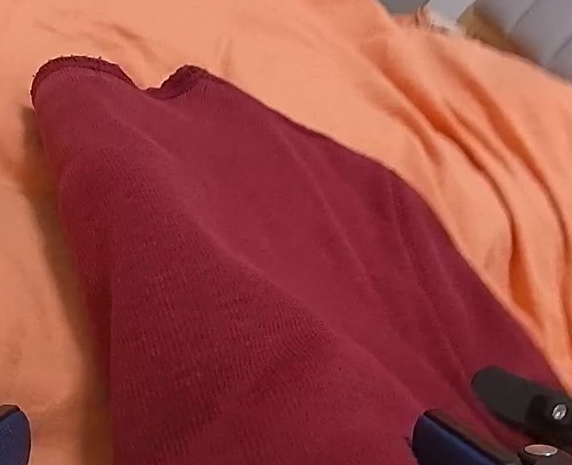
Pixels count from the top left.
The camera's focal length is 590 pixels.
### I want to know how far the point at x=25, y=97 is from the camera. [inches] No need to be exact. Answer in a sentence.
Measured from the camera, the point at x=25, y=97 is 9 inches away.

### Along the viewing direction, how far away is the point at x=26, y=269 in inches? No need to be exact. Answer in a sentence.
From the viewpoint of this photo, the point at x=26, y=269 is 7 inches away.

### What's the range from the camera to the point at x=396, y=139 in inches? No need to be exact. Answer in a sentence.
From where the picture was taken, the point at x=396, y=139 is about 17 inches away.

### Give the depth of the point at x=354, y=63 relative to the camera. [inches] No need to be exact. Answer in a sentence.
The camera is separated from the point at x=354, y=63 by 20 inches.

### Answer this for the image: the point at x=14, y=147 closer to the camera than the point at x=183, y=108? (Y/N)
Y

